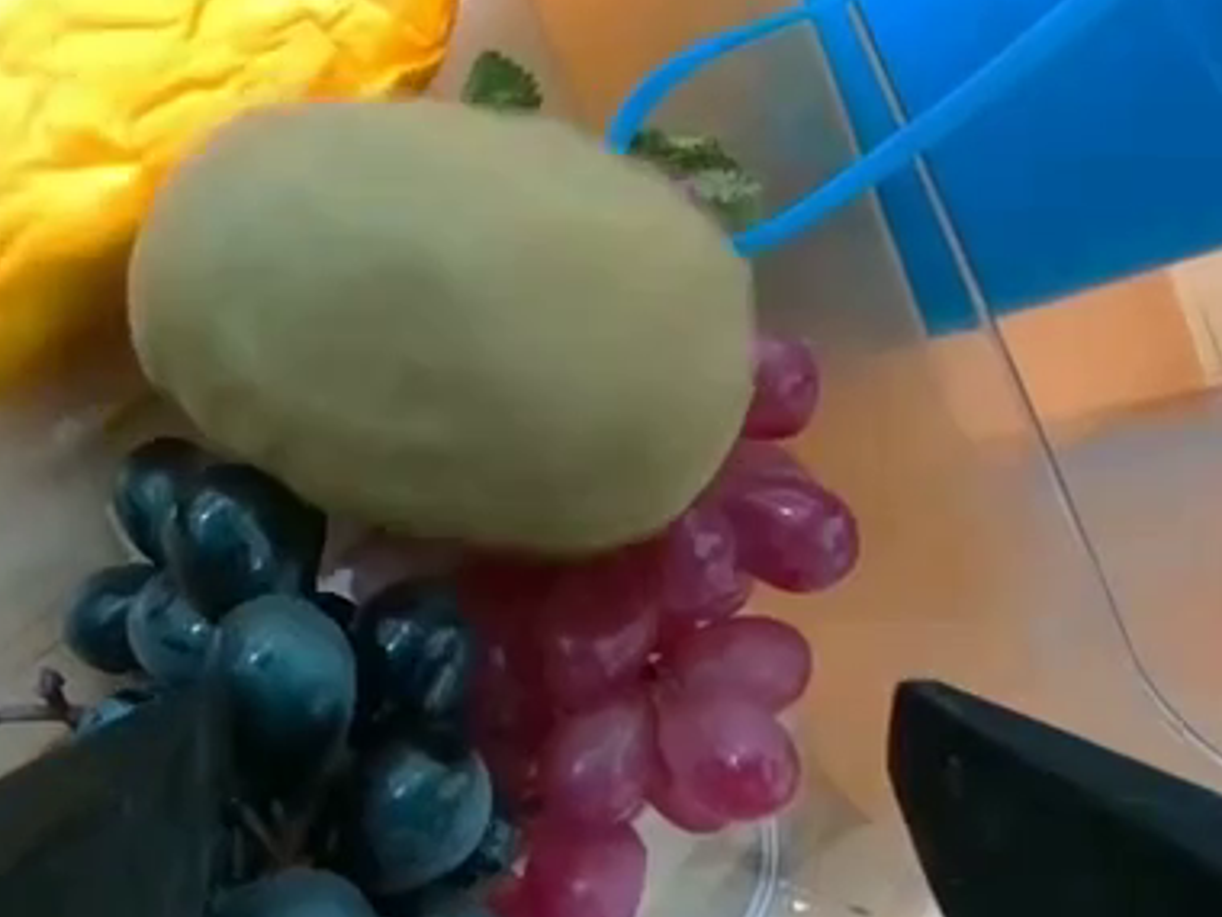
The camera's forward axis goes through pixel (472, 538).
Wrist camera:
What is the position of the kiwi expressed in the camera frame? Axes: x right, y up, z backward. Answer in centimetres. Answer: -0.3, 2.2, -10.6
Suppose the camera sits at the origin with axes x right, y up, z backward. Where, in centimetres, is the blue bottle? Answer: 8.5, 5.1, -12.4
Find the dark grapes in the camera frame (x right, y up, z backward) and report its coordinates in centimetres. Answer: -2.0, -2.7, -11.3
